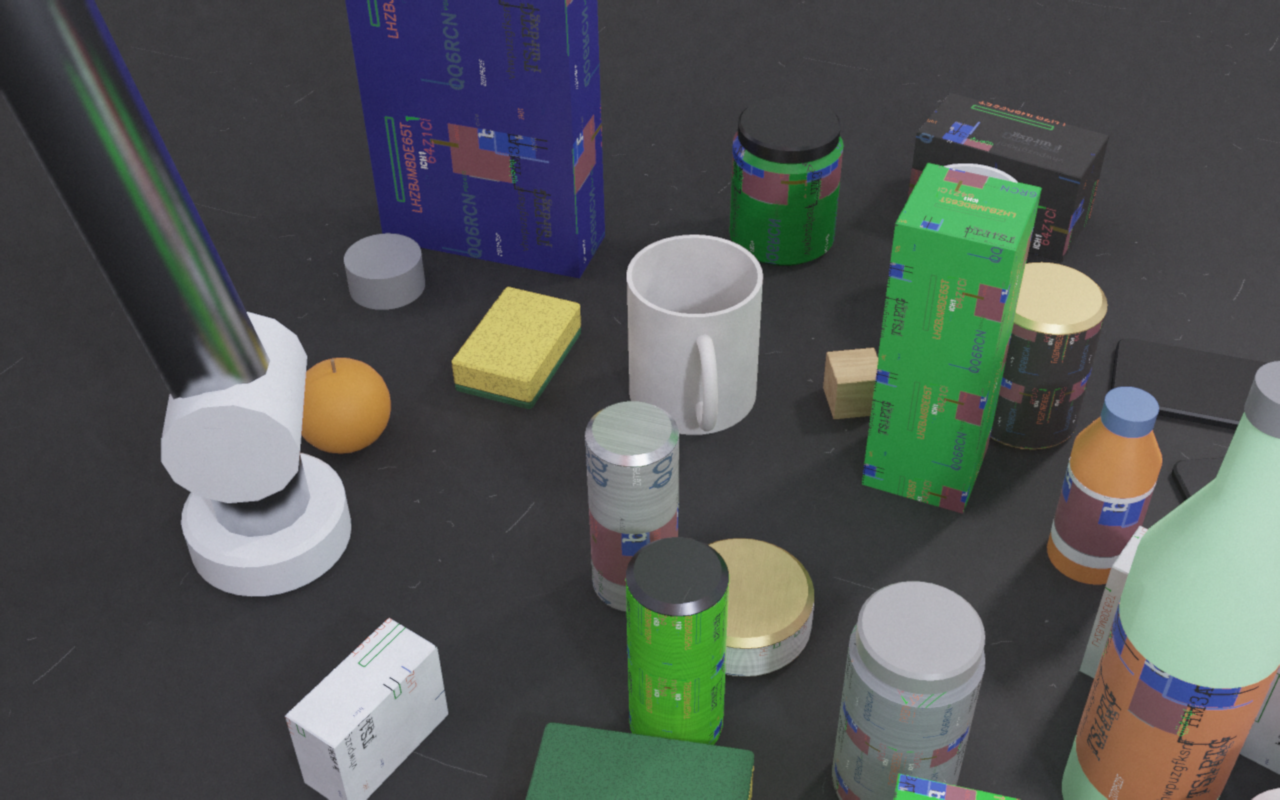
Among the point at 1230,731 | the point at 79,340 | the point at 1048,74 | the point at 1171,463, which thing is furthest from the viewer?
the point at 1048,74

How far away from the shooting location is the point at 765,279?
1138 mm

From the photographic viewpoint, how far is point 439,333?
1.09 metres

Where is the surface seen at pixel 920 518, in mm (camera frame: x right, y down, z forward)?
(183, 77, 945)

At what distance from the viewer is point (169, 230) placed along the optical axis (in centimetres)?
74.8

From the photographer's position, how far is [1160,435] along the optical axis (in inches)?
39.41

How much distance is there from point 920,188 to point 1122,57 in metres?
0.65

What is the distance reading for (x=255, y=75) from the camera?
1386 millimetres

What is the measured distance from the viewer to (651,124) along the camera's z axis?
51.64 inches

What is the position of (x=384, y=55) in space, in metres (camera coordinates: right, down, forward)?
(-0.187, -0.253, 1.061)

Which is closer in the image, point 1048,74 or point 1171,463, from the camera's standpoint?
point 1171,463

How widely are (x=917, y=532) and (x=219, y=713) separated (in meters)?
0.45

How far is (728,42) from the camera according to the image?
4.671 feet

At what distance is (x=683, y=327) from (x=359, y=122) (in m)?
0.52

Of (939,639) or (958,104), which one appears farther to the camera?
(958,104)

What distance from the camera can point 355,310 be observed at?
1.11 metres

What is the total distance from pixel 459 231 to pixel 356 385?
0.748 ft
